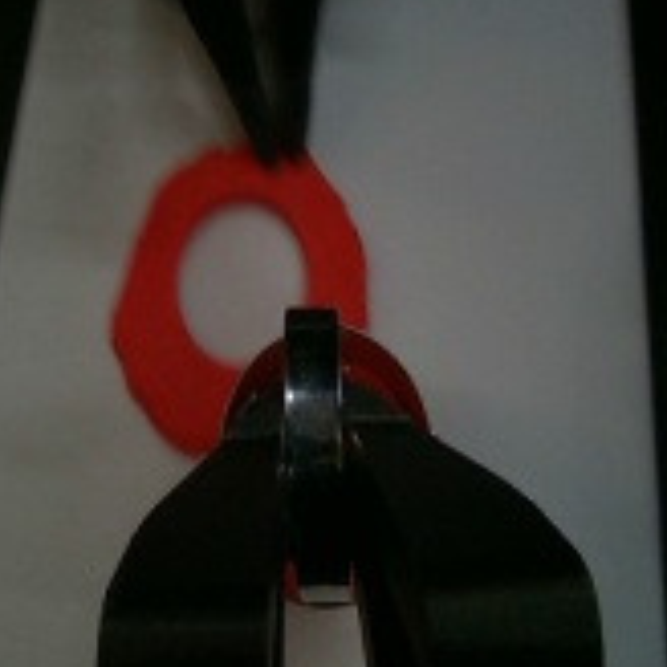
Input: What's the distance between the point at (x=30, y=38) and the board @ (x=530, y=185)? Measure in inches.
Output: 9.1 in.
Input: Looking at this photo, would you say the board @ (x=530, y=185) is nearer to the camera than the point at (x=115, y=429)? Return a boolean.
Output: False
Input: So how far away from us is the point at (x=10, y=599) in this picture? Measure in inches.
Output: 8.8 in.
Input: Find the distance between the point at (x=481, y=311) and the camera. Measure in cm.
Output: 26.5 cm.
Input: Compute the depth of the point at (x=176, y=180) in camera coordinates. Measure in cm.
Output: 26.9 cm.
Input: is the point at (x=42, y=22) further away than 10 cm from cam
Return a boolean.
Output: True
